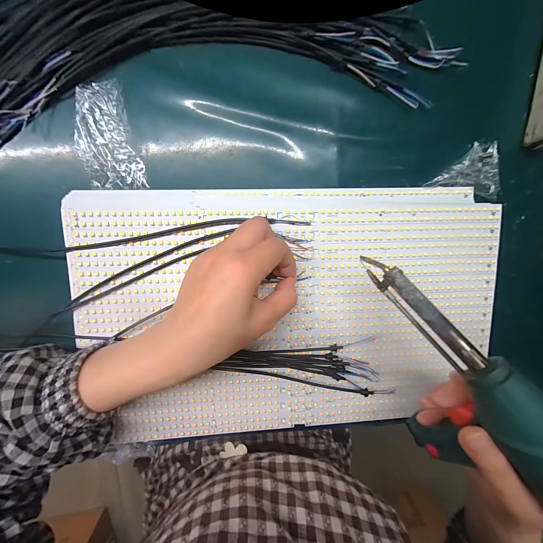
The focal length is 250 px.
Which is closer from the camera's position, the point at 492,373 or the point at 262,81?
the point at 492,373

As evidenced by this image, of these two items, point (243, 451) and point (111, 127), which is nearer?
point (111, 127)

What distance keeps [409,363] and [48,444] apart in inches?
12.58

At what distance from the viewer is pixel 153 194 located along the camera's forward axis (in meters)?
0.238

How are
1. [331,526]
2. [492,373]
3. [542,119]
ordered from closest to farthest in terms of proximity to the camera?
[492,373] → [331,526] → [542,119]

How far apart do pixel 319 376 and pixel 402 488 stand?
1.275 meters

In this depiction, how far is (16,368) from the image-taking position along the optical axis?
17.3 cm

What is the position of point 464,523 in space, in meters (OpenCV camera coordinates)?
(0.195, 0.256, 0.251)

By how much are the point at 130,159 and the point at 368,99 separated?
24.6 centimetres

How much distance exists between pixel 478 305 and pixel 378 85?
0.253m

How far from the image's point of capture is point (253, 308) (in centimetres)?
18.9

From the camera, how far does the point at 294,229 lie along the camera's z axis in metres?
0.243

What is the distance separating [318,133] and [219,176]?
0.111m

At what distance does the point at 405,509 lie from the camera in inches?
41.25

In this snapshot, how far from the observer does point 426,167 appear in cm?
27.0

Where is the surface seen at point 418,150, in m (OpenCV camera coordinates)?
(0.160, -0.132, 0.270)

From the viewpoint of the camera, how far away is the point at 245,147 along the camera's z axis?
25.1 centimetres

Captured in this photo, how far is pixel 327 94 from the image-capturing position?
0.810ft

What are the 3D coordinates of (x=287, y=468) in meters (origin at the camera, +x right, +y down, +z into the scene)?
(0.015, 0.184, 0.231)

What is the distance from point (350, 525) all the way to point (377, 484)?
3.718 feet

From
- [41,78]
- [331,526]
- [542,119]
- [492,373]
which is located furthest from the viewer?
[542,119]

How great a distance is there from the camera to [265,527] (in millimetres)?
178

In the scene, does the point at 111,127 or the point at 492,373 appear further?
the point at 111,127
